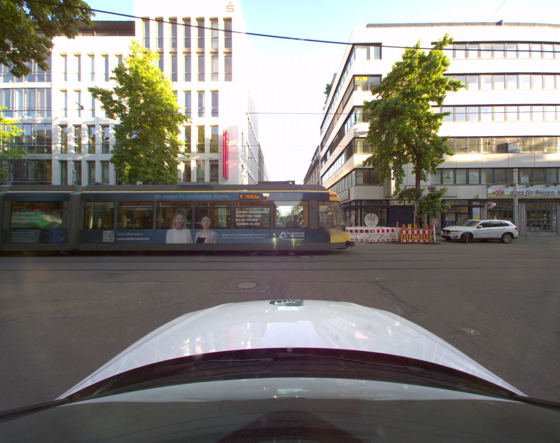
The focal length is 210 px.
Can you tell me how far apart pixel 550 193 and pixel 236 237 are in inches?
1195

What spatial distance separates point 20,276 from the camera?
6130 mm

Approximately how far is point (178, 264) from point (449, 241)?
61.4 feet

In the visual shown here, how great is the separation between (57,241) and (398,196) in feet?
71.3

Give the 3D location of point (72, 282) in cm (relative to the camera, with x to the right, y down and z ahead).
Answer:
(-546, 158, 542)

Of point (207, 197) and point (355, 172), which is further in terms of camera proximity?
point (355, 172)

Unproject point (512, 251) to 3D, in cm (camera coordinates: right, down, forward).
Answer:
(1153, 153, 1056)

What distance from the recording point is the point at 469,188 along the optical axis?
67.1 ft

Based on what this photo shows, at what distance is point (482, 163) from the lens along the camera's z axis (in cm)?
2048

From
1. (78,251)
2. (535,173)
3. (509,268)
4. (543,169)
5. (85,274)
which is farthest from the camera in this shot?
(535,173)

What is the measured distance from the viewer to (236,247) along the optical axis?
953cm

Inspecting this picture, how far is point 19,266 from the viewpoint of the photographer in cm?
752

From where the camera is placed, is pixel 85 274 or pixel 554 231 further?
pixel 554 231

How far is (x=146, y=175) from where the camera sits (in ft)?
48.9

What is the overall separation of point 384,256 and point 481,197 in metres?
18.9

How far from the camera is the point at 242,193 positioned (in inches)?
380

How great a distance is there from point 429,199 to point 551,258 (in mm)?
7407

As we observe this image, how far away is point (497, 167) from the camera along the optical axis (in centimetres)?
2049

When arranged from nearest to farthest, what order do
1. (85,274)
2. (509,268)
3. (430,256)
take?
1. (85,274)
2. (509,268)
3. (430,256)

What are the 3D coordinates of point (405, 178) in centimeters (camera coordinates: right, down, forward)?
(1191, -406, 2050)

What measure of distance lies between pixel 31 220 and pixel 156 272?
27.4 feet

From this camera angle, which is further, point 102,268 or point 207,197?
point 207,197

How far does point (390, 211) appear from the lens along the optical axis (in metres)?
21.0
